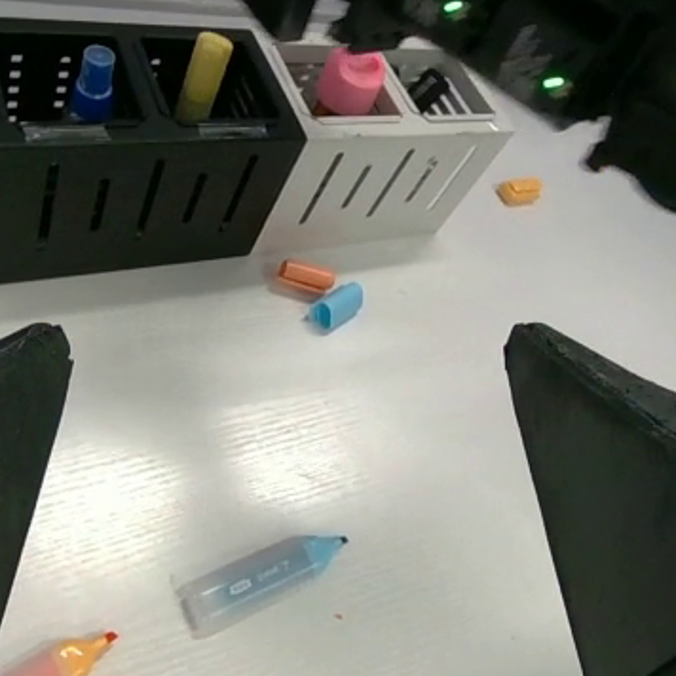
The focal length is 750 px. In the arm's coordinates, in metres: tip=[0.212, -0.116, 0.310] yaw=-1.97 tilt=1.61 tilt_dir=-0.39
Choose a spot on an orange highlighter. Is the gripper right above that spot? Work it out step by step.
Orange highlighter: at (54, 673)
Spot straight below the gripper: (94, 667)
Gap right in the image ≈ -0.019 m
Gap up in the image ≈ -0.005 m
Image right, in the arm's axes = (cos(yaw), sin(yaw)) = (cos(-1.97), sin(-1.97)) = (-0.389, -0.921)
Image up, in the arm's axes = (-sin(yaw), cos(yaw)) = (0.921, -0.389)
Move = gap right × image right + gap up × image up = -0.019 × (-0.389, -0.921) + (-0.005) × (0.921, -0.389) = (0.003, 0.019) m
Goal = tip + move = (0.212, -0.116) + (0.003, 0.019) = (0.215, -0.097) m
Distance to move = √(0.003² + 0.019²) = 0.019 m
Lined up (within 0.02 m)? 0.019 < 0.02, so yes
